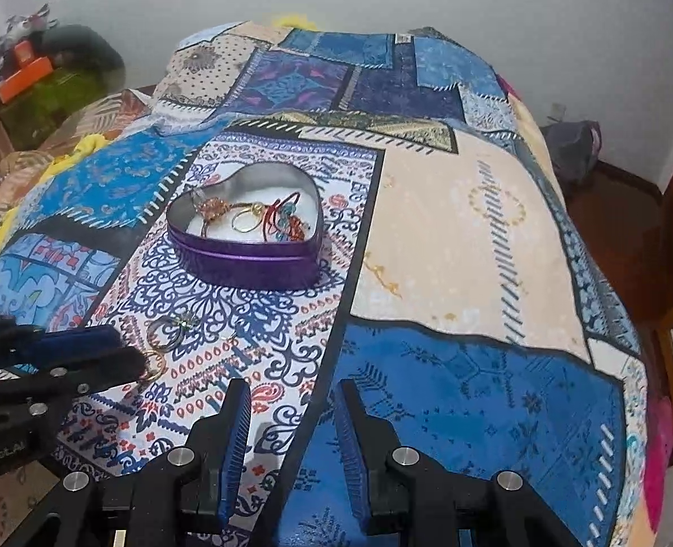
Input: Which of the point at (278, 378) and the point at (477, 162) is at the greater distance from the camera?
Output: point at (477, 162)
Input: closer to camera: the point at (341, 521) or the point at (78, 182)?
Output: point at (341, 521)
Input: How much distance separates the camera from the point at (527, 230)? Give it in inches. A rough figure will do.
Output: 10
